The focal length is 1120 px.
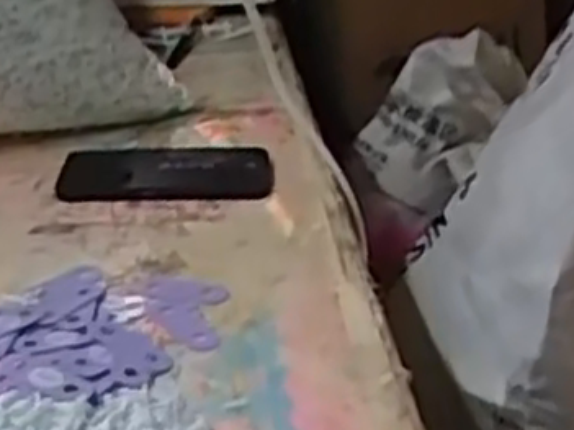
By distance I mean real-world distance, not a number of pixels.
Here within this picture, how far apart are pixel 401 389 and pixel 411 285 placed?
313 millimetres

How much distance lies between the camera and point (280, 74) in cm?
102.3

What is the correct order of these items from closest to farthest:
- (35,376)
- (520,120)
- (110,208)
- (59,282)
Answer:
(35,376) → (59,282) → (110,208) → (520,120)

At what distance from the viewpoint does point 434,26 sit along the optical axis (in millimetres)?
1286

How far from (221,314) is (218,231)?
117mm

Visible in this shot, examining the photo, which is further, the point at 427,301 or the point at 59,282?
the point at 427,301

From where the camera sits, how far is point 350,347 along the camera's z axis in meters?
0.65

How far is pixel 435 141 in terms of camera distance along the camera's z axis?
4.074ft

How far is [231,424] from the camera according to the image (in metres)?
0.59

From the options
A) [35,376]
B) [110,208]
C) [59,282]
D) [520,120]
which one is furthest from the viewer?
[520,120]

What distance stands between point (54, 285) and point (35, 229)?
3.51 inches

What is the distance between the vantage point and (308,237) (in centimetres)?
77.9

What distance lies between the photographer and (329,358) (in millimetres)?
642

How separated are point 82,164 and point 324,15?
1.508 feet

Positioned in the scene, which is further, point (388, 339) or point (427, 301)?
point (427, 301)

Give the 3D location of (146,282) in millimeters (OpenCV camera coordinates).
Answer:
(-91, 44, 722)

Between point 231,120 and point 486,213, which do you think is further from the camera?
point 231,120

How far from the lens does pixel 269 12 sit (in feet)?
3.91

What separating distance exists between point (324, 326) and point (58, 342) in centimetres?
15.8

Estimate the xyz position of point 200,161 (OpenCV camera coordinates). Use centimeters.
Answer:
(-6.8, -4.2, 86.8)

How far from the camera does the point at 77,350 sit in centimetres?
63.6

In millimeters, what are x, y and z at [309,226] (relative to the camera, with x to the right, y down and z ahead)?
(16, 8, 796)

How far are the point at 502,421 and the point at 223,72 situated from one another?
0.42m
